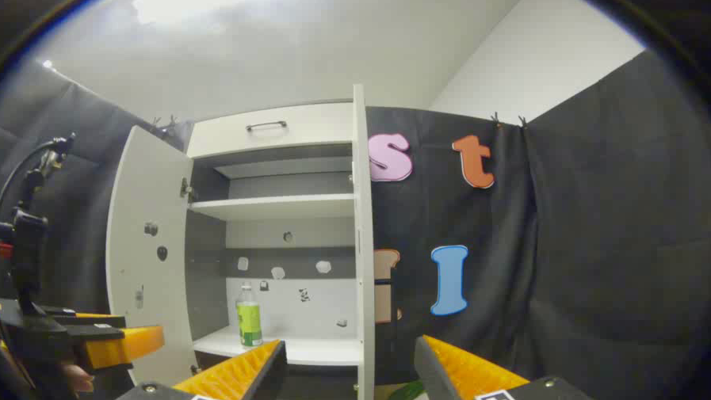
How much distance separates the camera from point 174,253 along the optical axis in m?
0.511

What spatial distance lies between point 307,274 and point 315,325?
207 millimetres

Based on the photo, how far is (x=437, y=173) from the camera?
3.344 ft

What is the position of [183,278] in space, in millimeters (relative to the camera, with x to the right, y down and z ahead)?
(-454, 216, 527)

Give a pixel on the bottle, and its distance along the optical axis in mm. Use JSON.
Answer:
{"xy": [249, 324], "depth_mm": 564}

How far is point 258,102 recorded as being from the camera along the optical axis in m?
2.364

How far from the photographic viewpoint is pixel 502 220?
96.6 centimetres

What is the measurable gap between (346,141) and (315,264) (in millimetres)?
469

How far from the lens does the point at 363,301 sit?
0.304 m

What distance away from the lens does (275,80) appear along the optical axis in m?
2.079

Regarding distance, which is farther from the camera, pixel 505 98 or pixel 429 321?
pixel 505 98

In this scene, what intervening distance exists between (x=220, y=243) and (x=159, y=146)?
46.5 cm

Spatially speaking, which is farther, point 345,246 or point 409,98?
point 409,98

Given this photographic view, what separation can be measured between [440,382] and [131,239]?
571mm

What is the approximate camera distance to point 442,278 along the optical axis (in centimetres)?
91.3

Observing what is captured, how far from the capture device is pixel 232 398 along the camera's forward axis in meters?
0.062

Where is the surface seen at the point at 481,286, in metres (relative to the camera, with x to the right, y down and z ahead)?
(0.529, 0.386, 0.904)

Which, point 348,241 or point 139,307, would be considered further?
point 348,241
